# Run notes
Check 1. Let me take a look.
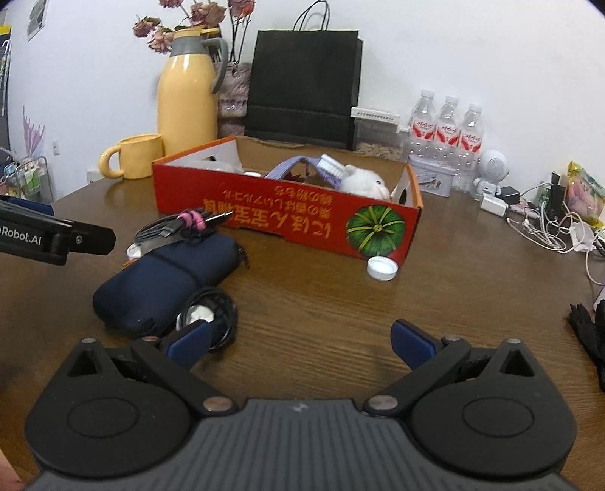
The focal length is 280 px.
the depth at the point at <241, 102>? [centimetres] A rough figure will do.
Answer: 61
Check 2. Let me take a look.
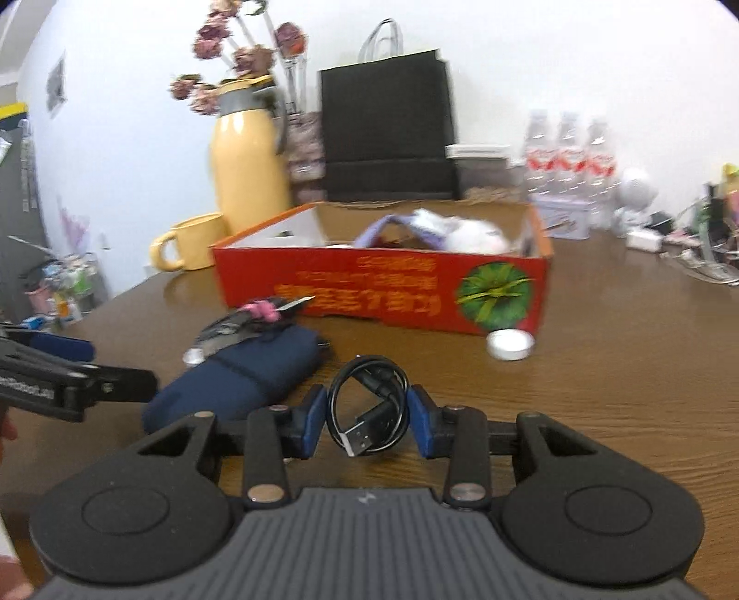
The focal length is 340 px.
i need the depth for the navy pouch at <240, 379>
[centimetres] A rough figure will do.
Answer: 21
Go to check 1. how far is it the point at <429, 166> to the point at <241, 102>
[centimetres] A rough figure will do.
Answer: 46
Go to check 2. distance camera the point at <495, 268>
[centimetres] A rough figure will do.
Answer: 24
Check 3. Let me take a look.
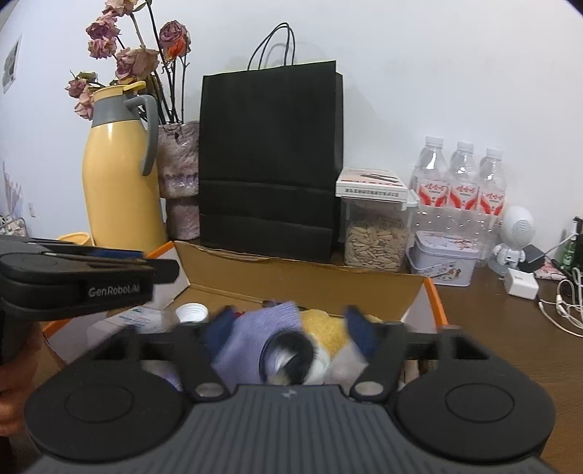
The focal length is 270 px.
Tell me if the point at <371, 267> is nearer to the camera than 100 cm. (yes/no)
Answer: yes
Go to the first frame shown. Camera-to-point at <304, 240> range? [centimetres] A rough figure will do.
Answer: 30
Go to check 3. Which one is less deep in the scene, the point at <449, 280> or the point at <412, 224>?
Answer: point at <449, 280>
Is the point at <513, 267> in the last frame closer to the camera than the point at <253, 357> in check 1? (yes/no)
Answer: no
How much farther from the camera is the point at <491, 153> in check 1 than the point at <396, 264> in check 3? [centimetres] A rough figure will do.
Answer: 11
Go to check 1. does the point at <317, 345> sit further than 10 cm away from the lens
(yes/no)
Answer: yes
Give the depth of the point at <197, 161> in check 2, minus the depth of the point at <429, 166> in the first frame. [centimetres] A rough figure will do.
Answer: 35
